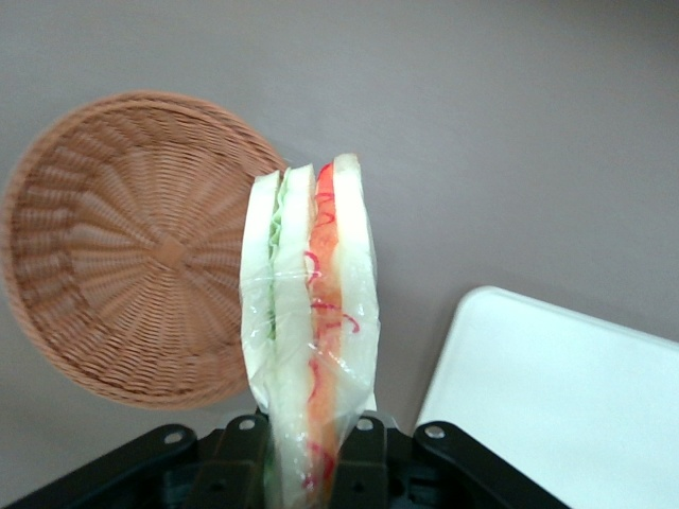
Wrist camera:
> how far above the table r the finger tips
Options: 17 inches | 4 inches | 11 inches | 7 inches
11 inches
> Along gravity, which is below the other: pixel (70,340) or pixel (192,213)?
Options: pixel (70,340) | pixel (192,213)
pixel (192,213)
